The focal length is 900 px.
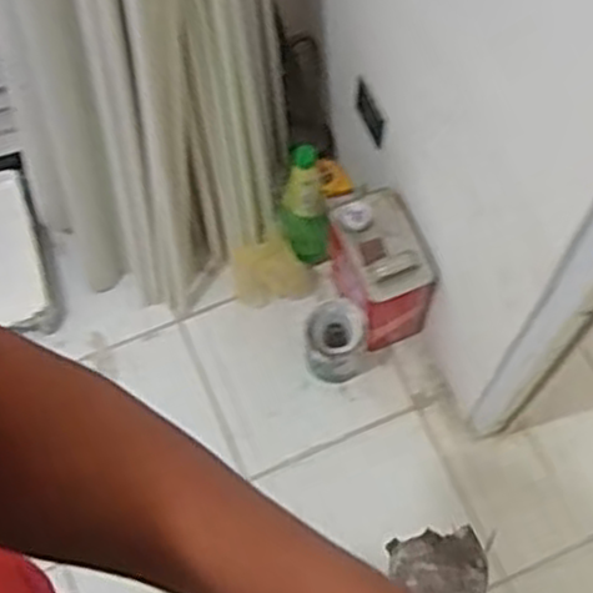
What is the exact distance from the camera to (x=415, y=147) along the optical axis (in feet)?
4.940

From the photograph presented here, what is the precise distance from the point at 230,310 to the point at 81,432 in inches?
48.52

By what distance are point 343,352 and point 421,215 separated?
27.1 cm

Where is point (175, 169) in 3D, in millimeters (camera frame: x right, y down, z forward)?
(-210, -222, 1586)

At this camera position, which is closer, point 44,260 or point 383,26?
point 383,26

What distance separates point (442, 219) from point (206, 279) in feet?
1.410

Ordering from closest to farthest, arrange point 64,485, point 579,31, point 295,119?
point 64,485, point 579,31, point 295,119

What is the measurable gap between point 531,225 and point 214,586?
46.52 inches

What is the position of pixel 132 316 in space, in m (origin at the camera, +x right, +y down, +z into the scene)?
(-0.292, 0.036, 1.627)

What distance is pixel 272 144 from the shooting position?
5.276ft

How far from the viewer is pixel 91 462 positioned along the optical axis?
1.260 feet

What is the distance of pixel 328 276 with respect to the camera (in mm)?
1658

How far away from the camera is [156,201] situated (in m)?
1.606

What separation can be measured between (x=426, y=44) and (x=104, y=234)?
25.88 inches

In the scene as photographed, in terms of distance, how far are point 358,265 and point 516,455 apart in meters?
0.427

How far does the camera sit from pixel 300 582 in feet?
1.274

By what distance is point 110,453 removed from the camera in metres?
0.387

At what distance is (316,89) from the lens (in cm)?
164.0

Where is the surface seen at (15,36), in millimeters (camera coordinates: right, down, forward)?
(-494, -457, 1611)

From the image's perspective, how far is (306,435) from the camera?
60.16 inches

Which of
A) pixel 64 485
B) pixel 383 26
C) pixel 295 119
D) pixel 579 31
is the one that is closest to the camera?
pixel 64 485

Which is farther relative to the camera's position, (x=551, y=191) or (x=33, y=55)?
(x=33, y=55)
